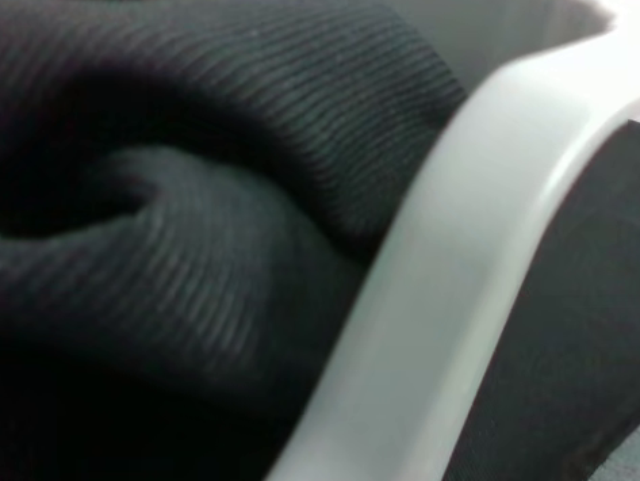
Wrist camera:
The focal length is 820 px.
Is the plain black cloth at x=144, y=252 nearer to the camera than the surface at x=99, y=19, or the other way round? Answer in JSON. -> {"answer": "plain black cloth at x=144, y=252"}
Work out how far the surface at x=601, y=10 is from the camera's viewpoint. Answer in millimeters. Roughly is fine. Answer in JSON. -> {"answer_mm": 96}
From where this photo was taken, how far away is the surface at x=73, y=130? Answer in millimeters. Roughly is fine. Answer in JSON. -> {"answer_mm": 83}
